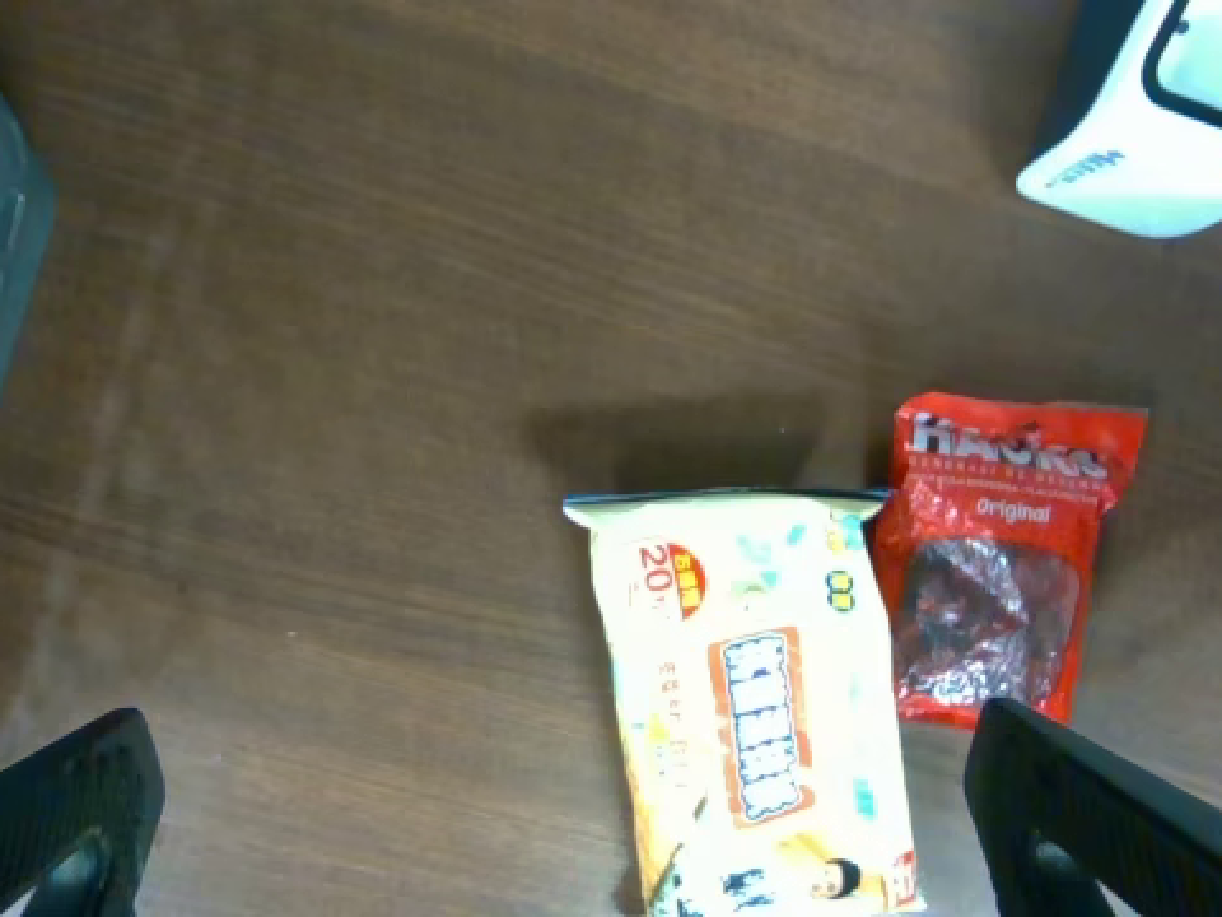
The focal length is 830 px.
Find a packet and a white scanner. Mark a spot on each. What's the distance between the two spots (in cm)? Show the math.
Packet: at (739, 602), depth ≈ 34.2 cm
White scanner: at (1197, 77), depth ≈ 32.4 cm
Difference in the image plane ≈ 27.6 cm
Depth difference = 34.2 − 32.4 = 1.8 cm
Total distance = √(difference in the image plane² + depth difference²) = √(27.6² + 1.8²) = 27.7 cm
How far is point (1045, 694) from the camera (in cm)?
37.0
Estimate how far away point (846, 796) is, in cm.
35.7
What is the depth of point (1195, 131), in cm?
32.8
